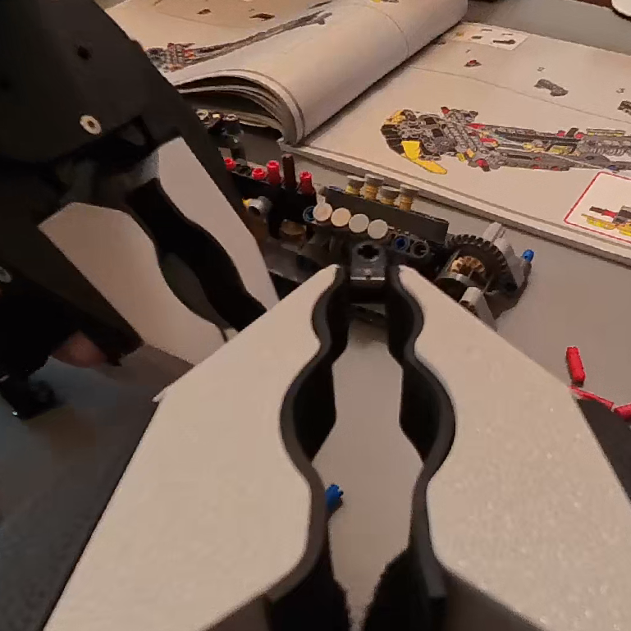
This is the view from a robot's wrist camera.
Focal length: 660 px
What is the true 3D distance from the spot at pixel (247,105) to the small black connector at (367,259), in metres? ~0.264 metres
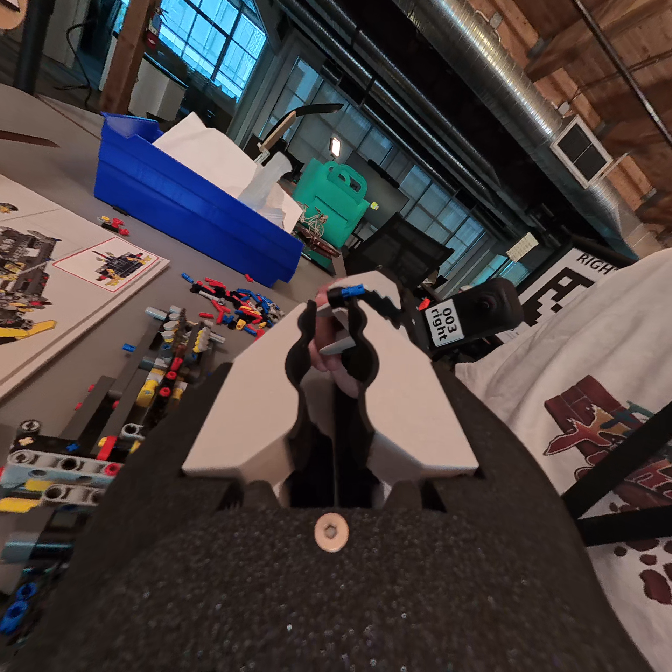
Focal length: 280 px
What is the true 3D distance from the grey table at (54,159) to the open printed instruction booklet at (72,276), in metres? ~0.282 metres
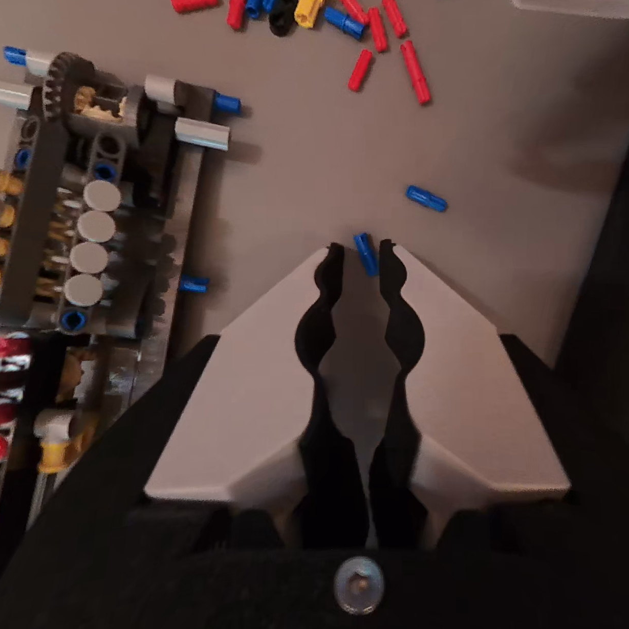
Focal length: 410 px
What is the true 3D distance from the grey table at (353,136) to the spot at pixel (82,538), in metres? ~0.141 metres
